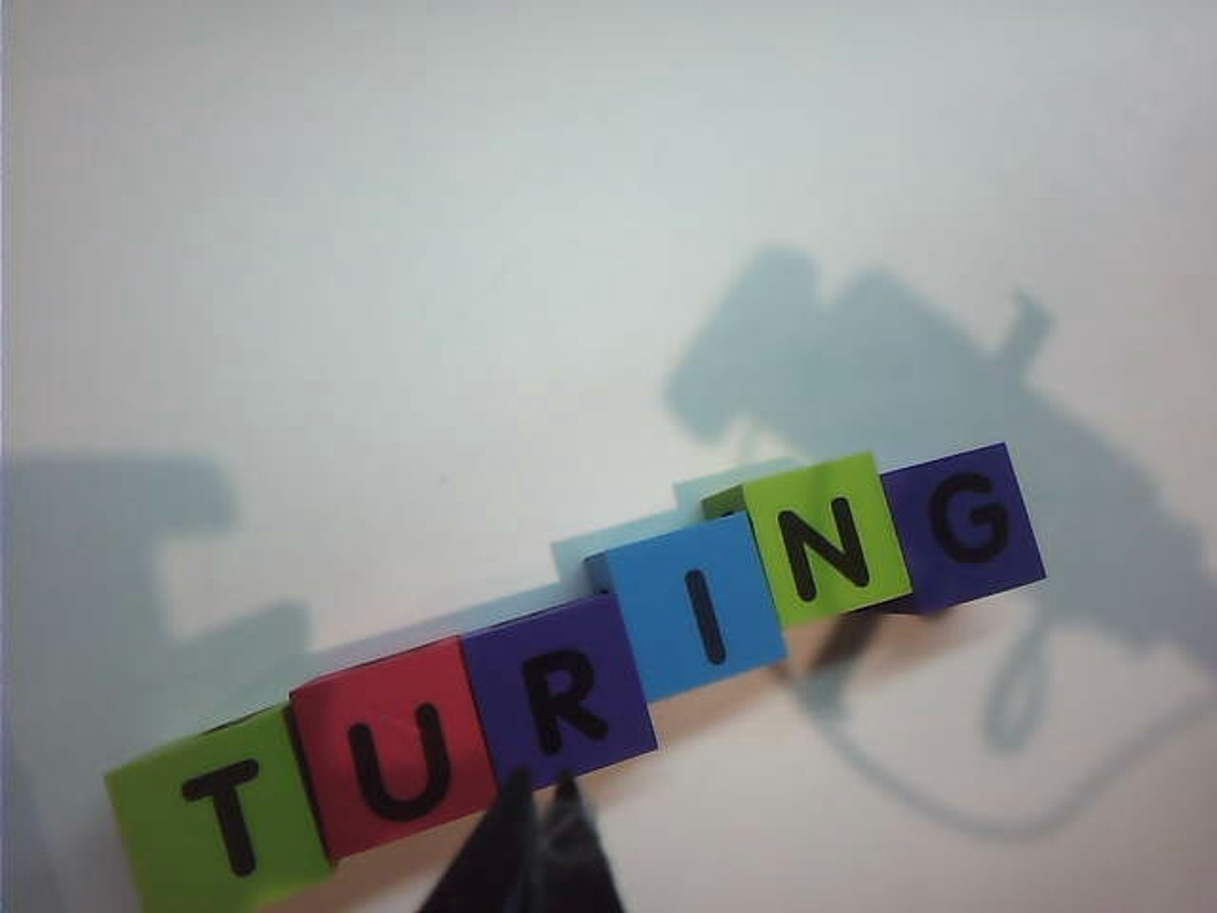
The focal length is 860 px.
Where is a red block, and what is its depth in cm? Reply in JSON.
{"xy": [390, 731], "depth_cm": 25.8}
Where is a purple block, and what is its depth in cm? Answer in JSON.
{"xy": [552, 674], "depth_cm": 26.8}
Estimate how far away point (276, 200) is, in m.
0.327
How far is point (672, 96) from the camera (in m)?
0.363
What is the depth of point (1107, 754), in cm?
35.1
